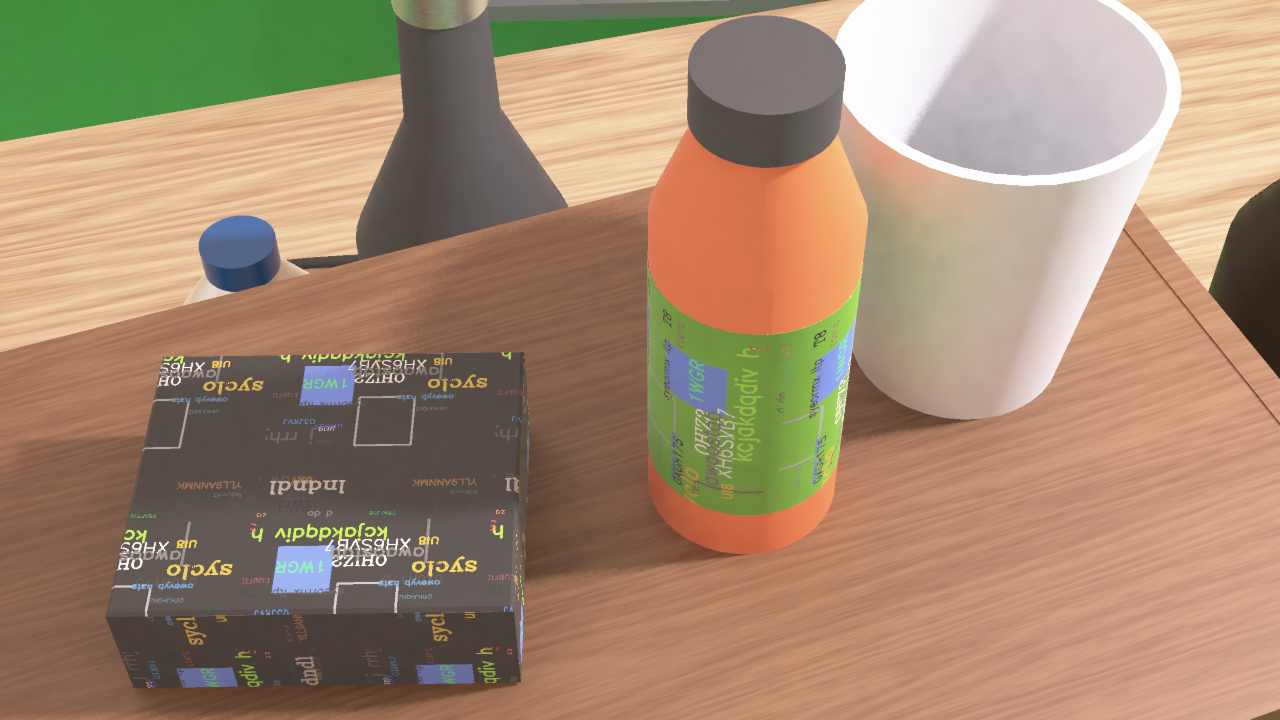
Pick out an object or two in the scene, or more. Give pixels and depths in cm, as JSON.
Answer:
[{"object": "cup", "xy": [980, 241], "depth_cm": 38.8}, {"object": "box", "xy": [328, 522], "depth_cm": 38.8}]

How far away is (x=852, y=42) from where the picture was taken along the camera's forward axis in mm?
408

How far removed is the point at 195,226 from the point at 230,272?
8.66 inches

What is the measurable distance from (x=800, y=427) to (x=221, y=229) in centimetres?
37.9

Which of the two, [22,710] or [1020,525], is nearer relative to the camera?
[22,710]

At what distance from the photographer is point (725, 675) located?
396 millimetres

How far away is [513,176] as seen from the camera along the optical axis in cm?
59.3

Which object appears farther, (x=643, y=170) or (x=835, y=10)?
(x=835, y=10)

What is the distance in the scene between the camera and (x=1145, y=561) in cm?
41.6

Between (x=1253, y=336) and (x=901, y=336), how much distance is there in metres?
0.166

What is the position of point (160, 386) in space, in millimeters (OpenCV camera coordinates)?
(-111, 6, 414)

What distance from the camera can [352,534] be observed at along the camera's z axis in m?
0.386

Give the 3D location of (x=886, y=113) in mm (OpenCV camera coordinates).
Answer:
(60, -60, 436)

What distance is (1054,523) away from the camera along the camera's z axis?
1.389 feet

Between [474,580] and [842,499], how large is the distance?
0.099 meters

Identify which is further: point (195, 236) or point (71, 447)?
point (195, 236)

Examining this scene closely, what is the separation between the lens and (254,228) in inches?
27.70

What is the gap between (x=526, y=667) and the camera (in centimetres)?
39.7
